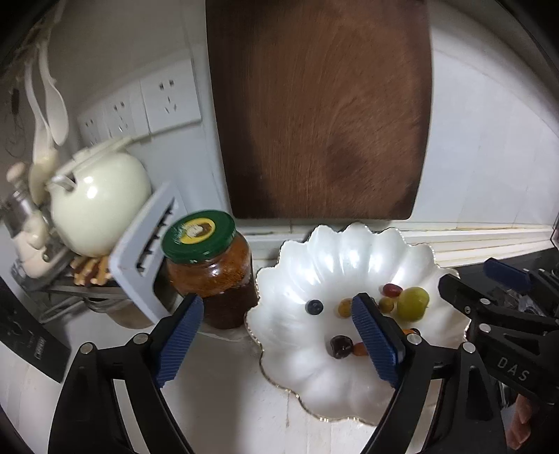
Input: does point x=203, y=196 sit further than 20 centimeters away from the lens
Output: Yes
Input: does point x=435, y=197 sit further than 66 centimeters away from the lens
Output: No
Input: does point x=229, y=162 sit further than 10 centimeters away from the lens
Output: Yes
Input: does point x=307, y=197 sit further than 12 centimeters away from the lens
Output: Yes
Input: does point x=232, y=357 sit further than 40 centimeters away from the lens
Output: No
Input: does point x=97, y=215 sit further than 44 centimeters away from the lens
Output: No
